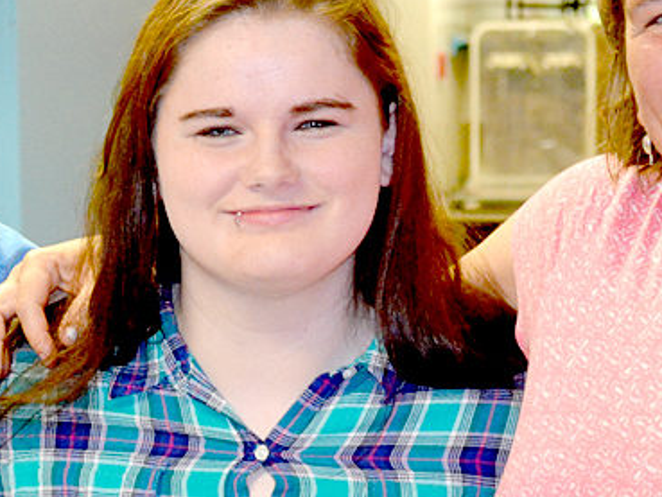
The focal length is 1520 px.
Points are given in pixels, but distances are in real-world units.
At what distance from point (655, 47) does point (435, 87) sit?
10.4m

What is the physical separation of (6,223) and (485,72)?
9.06 metres

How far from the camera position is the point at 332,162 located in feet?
5.36

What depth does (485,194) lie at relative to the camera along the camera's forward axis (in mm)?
10928

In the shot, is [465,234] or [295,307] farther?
[465,234]

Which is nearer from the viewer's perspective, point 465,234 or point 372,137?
point 372,137

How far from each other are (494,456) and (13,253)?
69 cm

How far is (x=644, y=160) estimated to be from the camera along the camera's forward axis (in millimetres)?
1866

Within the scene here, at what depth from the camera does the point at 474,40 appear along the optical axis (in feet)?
35.0

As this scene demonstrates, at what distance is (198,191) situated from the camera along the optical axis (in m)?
1.64

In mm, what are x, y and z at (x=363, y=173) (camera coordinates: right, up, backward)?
(35, 82, -1661)

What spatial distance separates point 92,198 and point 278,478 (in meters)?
0.44

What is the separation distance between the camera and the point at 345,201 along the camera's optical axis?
1640mm

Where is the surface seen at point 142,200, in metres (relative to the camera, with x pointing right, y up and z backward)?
(-0.22, 0.06, -1.81)

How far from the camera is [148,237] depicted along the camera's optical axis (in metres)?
1.83

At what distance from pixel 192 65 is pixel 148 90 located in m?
0.07

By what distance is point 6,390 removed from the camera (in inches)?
70.8

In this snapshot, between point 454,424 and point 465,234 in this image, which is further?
point 465,234

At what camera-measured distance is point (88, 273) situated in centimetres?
187

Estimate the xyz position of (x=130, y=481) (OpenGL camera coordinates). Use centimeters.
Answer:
(-23, -26, -170)

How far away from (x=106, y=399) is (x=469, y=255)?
540mm
